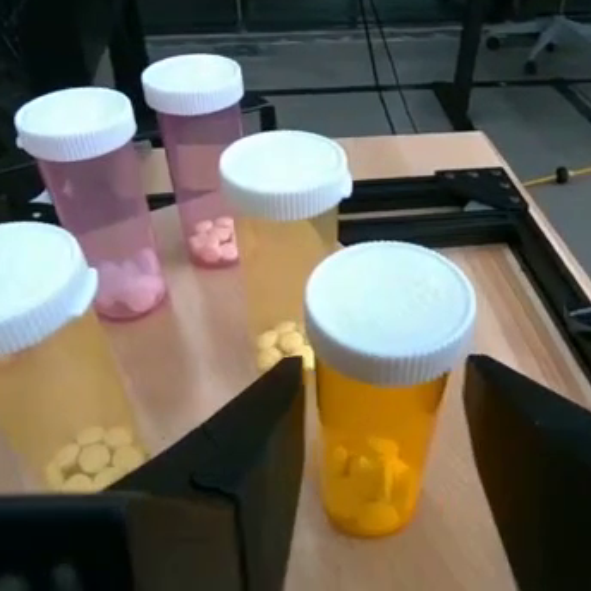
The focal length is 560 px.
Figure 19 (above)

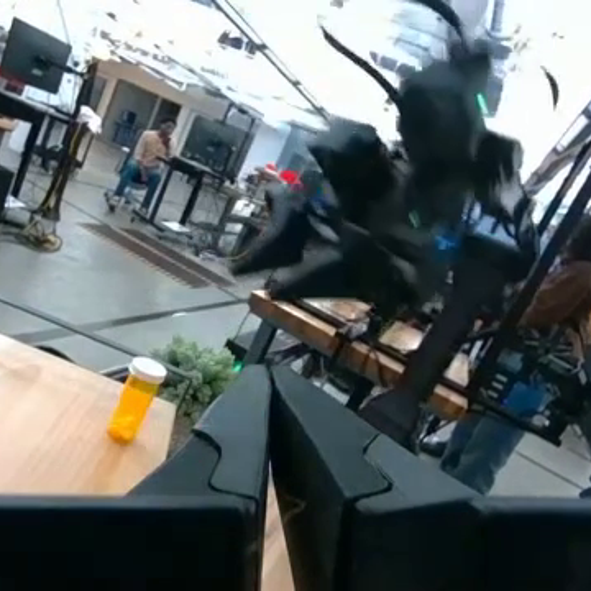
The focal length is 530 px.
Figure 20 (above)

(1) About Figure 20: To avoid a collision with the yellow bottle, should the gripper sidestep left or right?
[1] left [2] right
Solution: 2
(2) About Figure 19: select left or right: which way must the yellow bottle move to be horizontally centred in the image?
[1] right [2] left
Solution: 2
